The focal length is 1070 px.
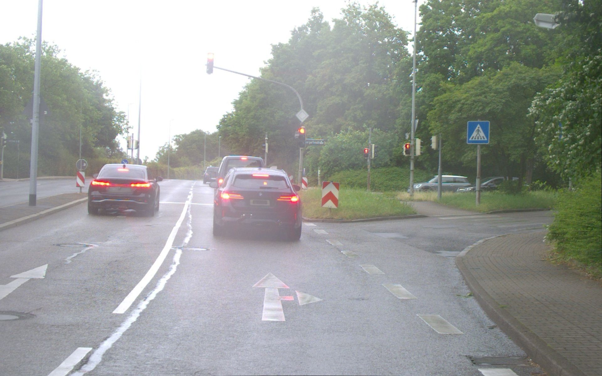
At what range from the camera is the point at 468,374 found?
328 inches

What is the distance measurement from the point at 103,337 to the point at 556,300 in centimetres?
578

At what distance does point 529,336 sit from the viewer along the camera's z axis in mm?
9801

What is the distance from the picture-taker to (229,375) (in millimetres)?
8232

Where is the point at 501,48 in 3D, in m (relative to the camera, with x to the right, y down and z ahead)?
(14.08, -9.39, 74.61)

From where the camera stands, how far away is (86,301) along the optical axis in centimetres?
1214

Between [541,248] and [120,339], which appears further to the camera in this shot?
[541,248]

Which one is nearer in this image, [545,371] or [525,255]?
[545,371]

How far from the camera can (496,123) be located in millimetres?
39313

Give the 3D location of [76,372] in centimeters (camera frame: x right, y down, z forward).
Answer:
(-169, 142, 814)

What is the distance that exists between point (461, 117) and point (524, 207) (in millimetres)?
4531

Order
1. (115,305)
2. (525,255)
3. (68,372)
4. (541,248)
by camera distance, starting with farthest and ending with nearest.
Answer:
(541,248)
(525,255)
(115,305)
(68,372)

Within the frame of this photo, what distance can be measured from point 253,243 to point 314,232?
385 centimetres

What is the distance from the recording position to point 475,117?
43.2 metres

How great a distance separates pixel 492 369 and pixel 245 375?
1.99m

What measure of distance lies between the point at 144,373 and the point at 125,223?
18.2m

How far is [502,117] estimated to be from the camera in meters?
43.4

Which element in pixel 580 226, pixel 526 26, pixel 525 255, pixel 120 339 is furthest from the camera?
pixel 526 26

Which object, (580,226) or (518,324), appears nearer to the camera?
(518,324)

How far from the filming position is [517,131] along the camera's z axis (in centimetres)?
4141

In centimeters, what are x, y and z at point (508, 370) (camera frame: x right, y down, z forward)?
(166, 146, 851)

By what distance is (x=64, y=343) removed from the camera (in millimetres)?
9254

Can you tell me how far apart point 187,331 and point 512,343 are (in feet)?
10.1
